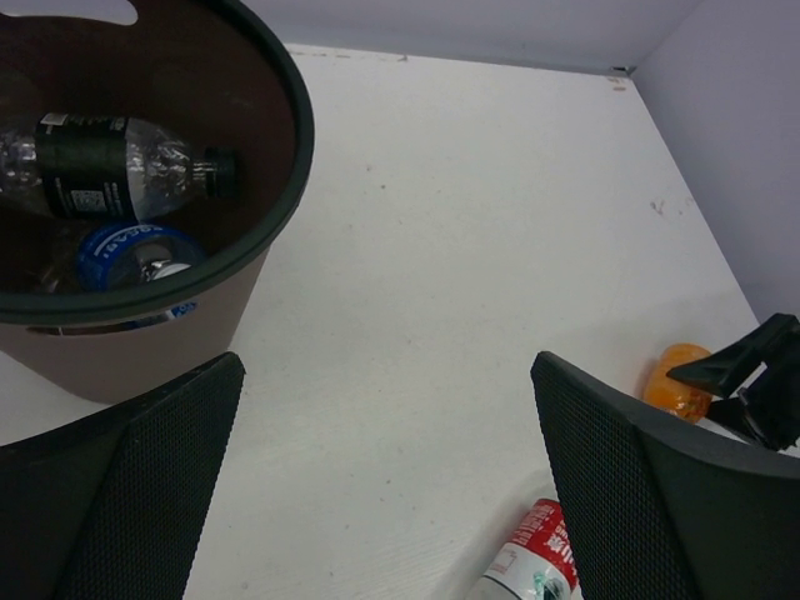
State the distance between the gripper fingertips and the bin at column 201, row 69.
22.5 cm
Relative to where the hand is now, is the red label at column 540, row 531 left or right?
right
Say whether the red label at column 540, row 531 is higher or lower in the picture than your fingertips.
lower
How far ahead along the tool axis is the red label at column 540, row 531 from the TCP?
4.7 cm
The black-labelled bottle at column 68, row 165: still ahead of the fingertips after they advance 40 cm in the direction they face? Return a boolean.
false
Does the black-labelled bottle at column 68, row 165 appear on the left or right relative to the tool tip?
left
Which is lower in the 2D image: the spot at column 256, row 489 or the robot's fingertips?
the spot at column 256, row 489
